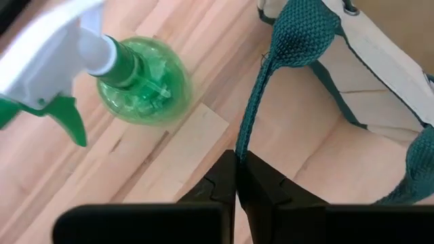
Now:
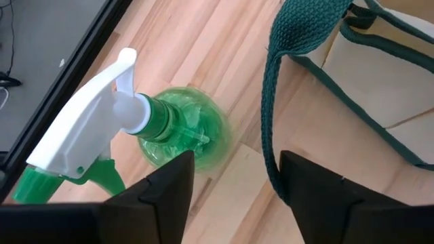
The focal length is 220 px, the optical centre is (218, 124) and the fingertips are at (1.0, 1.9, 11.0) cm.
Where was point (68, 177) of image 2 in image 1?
[27, 107]
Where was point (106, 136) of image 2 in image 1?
[69, 73]
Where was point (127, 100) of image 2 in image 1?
[92, 39]
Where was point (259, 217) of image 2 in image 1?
[207, 170]
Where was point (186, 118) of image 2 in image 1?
[151, 70]
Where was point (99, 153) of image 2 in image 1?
[61, 89]
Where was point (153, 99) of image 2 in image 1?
[120, 44]
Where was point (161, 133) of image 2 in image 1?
[124, 80]
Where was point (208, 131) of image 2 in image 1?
[170, 87]
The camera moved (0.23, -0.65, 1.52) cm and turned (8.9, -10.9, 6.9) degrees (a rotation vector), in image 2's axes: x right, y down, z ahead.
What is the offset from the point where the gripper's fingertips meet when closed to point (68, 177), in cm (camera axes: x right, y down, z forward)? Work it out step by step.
Same point in image 1: (27, 107)
Lens distortion: small
Without the rotation = (27, 107) rotated by (-8.9, 10.9, -6.9) degrees = (91, 159)
Disparity in x = 91 - 68 = 23 px
Pixels from centre = 91 - 218 = -127 px
Depth = (focal length * move right - pixels from centre * move ahead) / disparity = (220 * 0.23 - (-127) * 1.52) / 23 = (50.6 - (-193.04)) / 23 = 243.64 / 23 = 10.6 cm
Right of the camera ~ -7.4 cm
Down from the camera ~ 2.6 cm
Offset = (right, down, depth) - fingertips = (-7.4, 2.6, 10.6) - (1.0, 1.9, 11.0) = (-8.4, 0.7, -0.4) cm
Between the fingers? no
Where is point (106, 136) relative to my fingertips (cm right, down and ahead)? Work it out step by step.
Same point in image 1: (69, 73)
Lens distortion: small
Without the rotation = (69, 73) rotated by (-8.9, 10.9, -6.9) degrees = (123, 125)
Disparity in x = 123 - 106 = 17 px
Pixels from centre = 123 - 218 = -95 px
Depth = (focal length * move right - pixels from centre * move ahead) / disparity = (220 * 0.23 - (-95) * 1.52) / 17 = (50.6 - (-144.4)) / 17 = 195 / 17 = 11.5 cm
Right of the camera = (x - centre x) * depth / focal length = (106 - 218) * 11.5 / 220 = -5.9 cm
Down from the camera = (y - centre y) * depth / focal length = (136 - 124) * 11.5 / 220 = 0.6 cm
Offset = (right, down, depth) - fingertips = (-5.9, 0.6, 11.5) - (1.0, 1.9, 11.0) = (-6.9, -1.3, 0.5) cm
Between the fingers? no
